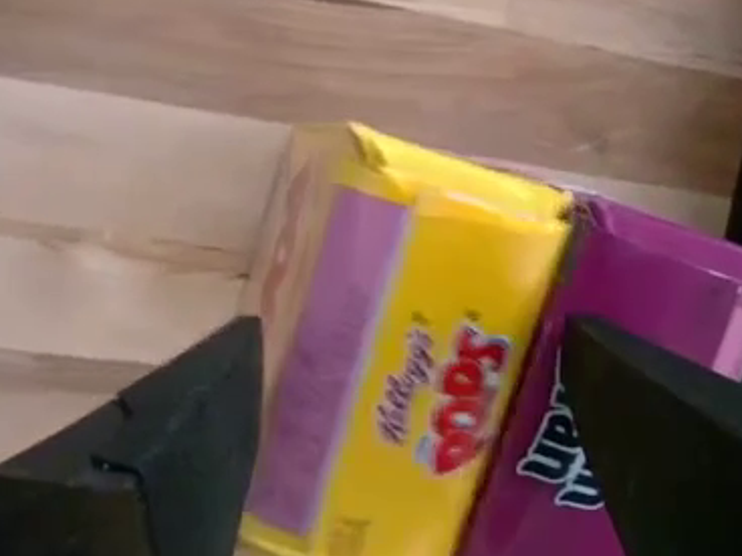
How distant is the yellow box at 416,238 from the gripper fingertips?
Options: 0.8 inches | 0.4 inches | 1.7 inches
0.8 inches
